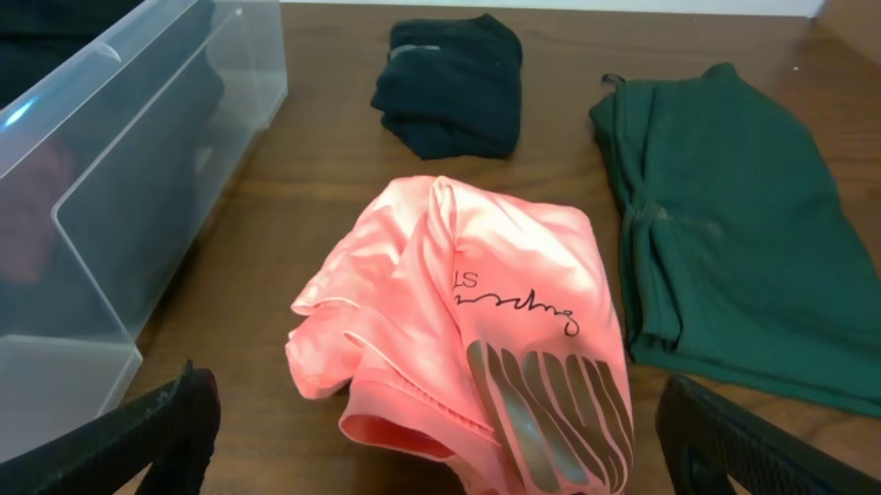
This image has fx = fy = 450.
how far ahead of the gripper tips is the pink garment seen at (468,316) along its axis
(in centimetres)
6.9
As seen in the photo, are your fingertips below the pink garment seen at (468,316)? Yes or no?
yes
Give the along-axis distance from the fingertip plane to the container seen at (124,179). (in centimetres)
12.2
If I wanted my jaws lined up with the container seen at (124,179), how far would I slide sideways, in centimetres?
left by 14.2
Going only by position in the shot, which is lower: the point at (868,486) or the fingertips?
the point at (868,486)
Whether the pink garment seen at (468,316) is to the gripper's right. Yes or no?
yes
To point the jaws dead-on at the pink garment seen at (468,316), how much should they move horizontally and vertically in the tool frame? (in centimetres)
right by 1.2, then down by 2.2
